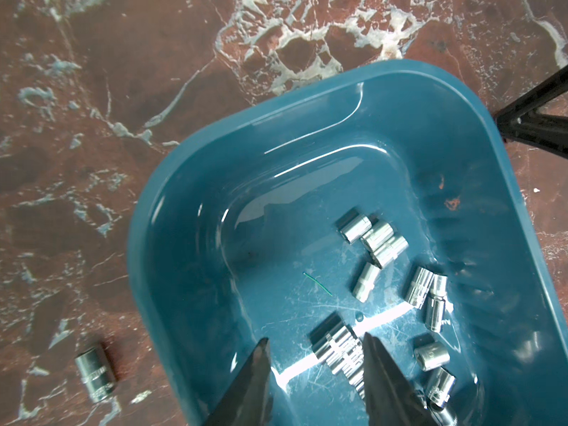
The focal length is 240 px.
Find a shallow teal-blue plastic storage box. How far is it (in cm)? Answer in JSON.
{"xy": [383, 141], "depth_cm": 16.4}
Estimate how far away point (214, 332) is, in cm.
12.0
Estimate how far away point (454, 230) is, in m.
0.15
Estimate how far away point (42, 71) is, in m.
0.14
